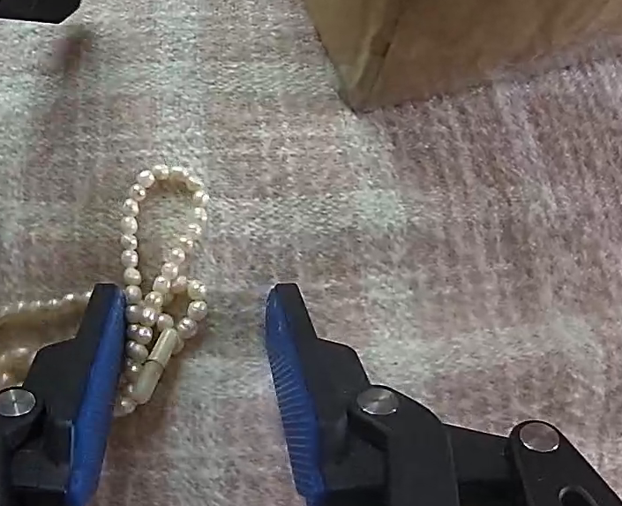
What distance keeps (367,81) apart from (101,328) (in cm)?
8.6

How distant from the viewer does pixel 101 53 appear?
13.6 cm

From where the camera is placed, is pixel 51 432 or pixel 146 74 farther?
pixel 146 74

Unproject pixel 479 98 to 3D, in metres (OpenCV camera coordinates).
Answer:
(0.052, -0.043, 0.153)

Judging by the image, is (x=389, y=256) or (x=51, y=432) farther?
(x=389, y=256)

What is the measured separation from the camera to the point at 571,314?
0.137 m

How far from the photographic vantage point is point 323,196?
0.443ft

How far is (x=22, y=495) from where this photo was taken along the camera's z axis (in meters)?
0.064

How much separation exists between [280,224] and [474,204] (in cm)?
5.3

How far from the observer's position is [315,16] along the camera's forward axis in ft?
0.472

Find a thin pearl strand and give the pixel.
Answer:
(160,280)

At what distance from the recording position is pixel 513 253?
0.457 ft

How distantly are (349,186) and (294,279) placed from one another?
0.028 m

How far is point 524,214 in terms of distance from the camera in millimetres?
144

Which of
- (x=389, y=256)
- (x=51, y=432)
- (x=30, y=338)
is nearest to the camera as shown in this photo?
(x=51, y=432)

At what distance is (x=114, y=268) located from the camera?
0.397 ft

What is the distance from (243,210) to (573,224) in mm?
95

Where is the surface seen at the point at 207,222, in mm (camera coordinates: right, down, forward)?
(-25, -7, 128)
